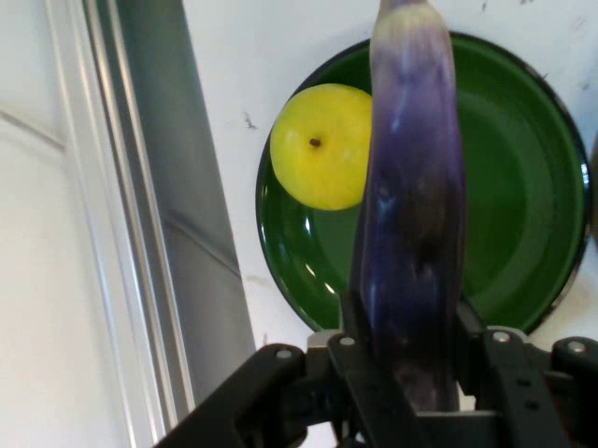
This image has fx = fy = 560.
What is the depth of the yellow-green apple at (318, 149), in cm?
36.1
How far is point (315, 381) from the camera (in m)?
0.131
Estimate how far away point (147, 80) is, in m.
0.641
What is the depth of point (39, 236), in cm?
54.1
